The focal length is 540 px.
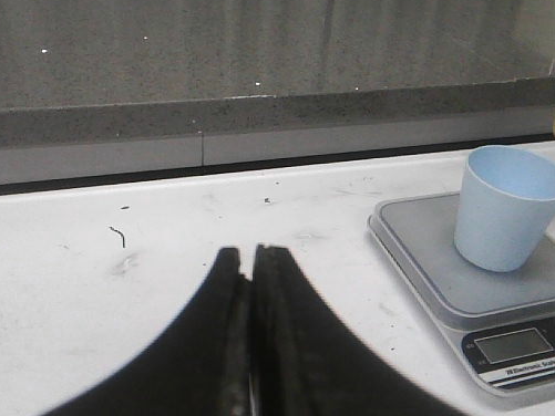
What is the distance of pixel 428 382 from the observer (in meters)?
0.411

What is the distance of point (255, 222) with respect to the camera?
54.5 cm

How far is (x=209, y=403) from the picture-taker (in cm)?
6.6

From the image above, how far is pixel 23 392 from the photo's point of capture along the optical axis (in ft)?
1.241

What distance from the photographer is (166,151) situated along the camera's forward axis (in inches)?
22.71

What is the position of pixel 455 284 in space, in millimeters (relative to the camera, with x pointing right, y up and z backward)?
(140, -60, -442)

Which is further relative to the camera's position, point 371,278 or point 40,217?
point 40,217

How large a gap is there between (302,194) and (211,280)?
18.98 inches

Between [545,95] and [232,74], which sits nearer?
[232,74]

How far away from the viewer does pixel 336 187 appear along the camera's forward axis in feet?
1.994

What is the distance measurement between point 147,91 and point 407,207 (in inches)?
11.30

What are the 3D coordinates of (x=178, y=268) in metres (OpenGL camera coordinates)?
(-0.088, -0.053, -0.486)

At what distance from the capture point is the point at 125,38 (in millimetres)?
677

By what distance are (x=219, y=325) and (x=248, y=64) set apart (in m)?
0.575

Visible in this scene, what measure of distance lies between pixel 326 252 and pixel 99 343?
215 millimetres

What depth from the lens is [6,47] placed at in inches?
24.73

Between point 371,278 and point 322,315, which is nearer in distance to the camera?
point 322,315

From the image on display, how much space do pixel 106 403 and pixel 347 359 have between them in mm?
33

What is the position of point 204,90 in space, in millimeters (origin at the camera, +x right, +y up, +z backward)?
(-78, 126, -568)

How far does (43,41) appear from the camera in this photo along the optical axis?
2.128ft

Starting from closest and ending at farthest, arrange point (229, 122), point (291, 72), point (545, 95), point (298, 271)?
1. point (298, 271)
2. point (229, 122)
3. point (291, 72)
4. point (545, 95)

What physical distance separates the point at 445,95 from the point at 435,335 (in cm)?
30.2

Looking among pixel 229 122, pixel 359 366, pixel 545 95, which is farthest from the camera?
pixel 545 95
